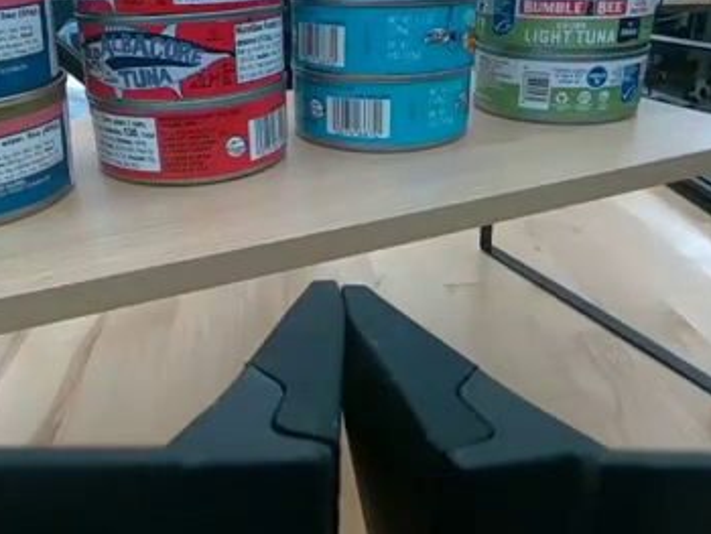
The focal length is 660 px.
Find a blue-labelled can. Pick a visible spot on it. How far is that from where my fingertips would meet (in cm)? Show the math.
Where the fingertips would meet: at (347, 308), depth ≈ 10.9 cm
Blue-labelled can: at (364, 112), depth ≈ 28.0 cm
Forward = object depth - fingertip depth = 28.0 - 10.9 = 17.1 cm
Right of the fingertips ≈ 2.4 cm
Down from the fingertips ≈ -5.4 cm
Distance = √(forward² + right² + down²) = √(17.1² + 2.4² + (-5.4)²) = 18.1 cm
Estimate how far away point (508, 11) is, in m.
0.311
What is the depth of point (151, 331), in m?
0.421
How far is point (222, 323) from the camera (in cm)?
42.5
